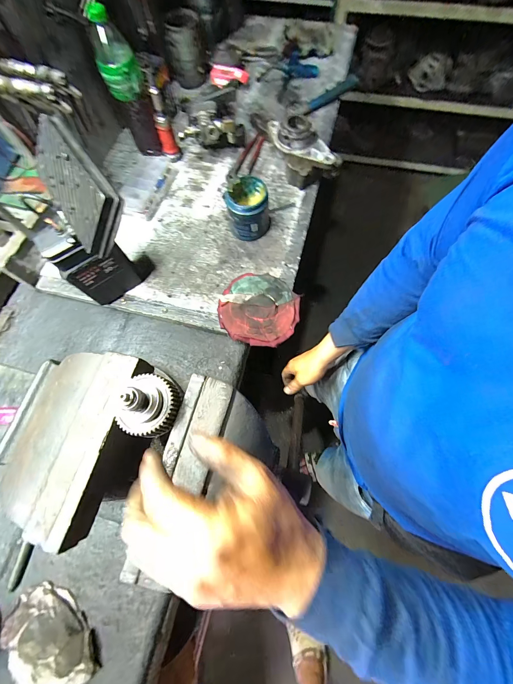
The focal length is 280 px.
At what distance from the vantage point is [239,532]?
172 mm

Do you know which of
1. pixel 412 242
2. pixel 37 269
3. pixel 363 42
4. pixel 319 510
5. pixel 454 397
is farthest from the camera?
pixel 363 42

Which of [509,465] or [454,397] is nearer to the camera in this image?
[509,465]

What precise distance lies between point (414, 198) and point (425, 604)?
6.613 feet

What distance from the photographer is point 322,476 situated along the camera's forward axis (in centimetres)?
76.9

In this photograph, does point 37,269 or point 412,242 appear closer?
point 412,242

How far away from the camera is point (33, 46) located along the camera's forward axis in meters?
0.55

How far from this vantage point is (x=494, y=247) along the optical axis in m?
0.21

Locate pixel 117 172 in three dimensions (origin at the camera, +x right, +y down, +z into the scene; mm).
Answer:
(-373, -454, 747)

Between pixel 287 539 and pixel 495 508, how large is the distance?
5.67 inches

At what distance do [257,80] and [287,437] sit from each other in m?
1.32

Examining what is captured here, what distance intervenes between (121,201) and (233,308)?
28.2cm

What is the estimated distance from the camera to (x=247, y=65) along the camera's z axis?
0.85 metres

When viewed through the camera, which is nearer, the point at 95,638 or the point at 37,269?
the point at 95,638

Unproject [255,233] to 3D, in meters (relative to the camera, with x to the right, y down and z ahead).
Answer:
(-0.002, -0.248, 0.640)

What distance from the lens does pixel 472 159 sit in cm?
179.2

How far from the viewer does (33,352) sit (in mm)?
625

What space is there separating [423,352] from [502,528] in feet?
0.47

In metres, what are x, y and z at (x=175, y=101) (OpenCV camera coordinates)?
(-0.237, -0.705, 0.814)

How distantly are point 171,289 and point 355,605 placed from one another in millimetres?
587

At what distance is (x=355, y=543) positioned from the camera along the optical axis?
104.0 centimetres

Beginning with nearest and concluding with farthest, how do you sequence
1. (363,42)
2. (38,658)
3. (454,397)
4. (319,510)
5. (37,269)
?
(454,397)
(38,658)
(37,269)
(319,510)
(363,42)

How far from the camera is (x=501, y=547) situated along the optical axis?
0.19 meters
